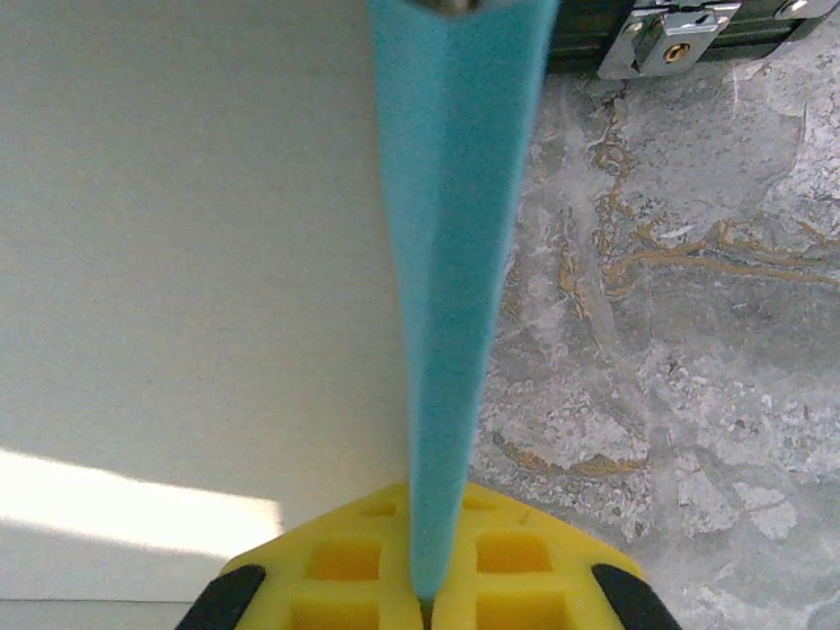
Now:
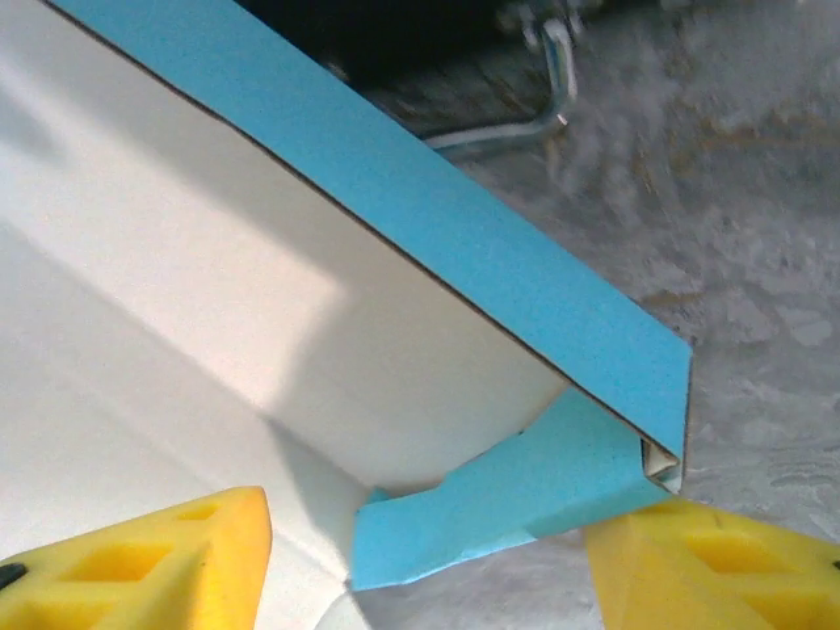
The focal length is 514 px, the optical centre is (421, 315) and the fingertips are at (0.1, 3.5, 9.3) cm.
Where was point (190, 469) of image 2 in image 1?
out of view
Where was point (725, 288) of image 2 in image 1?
[673, 454]
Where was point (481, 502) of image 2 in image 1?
out of view
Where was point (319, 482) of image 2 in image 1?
out of view
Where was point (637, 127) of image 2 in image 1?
[562, 225]
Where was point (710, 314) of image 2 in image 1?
[657, 491]
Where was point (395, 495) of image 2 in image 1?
out of view
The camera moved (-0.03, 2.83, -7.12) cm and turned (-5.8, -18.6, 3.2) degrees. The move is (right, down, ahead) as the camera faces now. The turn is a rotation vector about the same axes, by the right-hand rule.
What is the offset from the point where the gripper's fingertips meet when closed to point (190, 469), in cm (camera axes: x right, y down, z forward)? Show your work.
In image 1: out of view, so can't triangulate
Depth by eye: about 18.5 cm
Right of the camera = (x - centre x) * depth / focal length = (190 - 421) * 18.5 / 514 = -8.3 cm
Down from the camera = (y - centre y) * depth / focal length = (469 - 315) * 18.5 / 514 = 5.5 cm
Offset = (right, down, depth) - fingertips = (-8.3, 5.5, 18.5) - (0.1, 3.5, 9.3) = (-8.4, 2.0, 9.2) cm
Between the fingers? no
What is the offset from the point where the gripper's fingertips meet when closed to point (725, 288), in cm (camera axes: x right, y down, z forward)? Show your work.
In image 1: (673, 454)
Lens distortion: small
Without the rotation = (673, 454) rotated by (5.8, 18.6, -3.2) degrees = (928, 405)
Disparity in x = 928 - 725 = 203 px
Pixels from centre = 928 - 421 = 507 px
Depth = (focal length * move right - pixels from centre * move ahead) / disparity = (514 * (-0.03) - 507 * (-7.12)) / 203 = (-15.42 - (-3609.84)) / 203 = 3594.42 / 203 = 17.7 cm
Right of the camera = (x - centre x) * depth / focal length = (725 - 421) * 17.7 / 514 = 10.5 cm
Down from the camera = (y - centre y) * depth / focal length = (288 - 315) * 17.7 / 514 = -0.9 cm
Offset = (right, down, depth) - fingertips = (10.5, -0.9, 17.7) - (0.1, 3.5, 9.3) = (10.4, -4.4, 8.4) cm
Between the fingers? no
